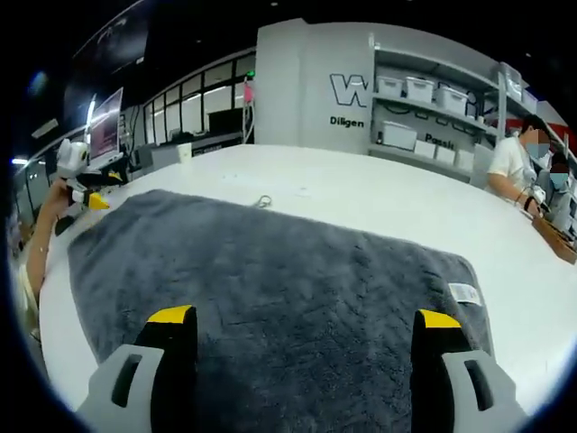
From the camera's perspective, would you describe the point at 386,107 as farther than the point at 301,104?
No

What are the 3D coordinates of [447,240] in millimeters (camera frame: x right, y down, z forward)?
(249, 26, 250)

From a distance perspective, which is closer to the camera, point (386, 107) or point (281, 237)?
point (281, 237)

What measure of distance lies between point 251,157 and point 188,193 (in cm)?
39.5

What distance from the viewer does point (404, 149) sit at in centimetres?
177.9

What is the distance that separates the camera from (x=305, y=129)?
2.46m

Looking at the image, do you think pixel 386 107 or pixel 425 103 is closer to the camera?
pixel 425 103

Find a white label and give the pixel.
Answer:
(465,291)

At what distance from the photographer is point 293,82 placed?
2089 millimetres

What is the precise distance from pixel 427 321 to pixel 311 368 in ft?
0.28

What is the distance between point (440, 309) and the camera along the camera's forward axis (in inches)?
5.47

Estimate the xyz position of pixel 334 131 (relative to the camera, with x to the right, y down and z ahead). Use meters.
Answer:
(0.473, -1.276, 2.360)

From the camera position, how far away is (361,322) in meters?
0.14

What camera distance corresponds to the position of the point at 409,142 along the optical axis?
1.73m

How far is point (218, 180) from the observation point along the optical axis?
0.46 m

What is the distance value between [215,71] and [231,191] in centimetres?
446.6

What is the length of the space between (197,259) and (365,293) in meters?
0.19

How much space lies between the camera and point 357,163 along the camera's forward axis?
2.206 ft
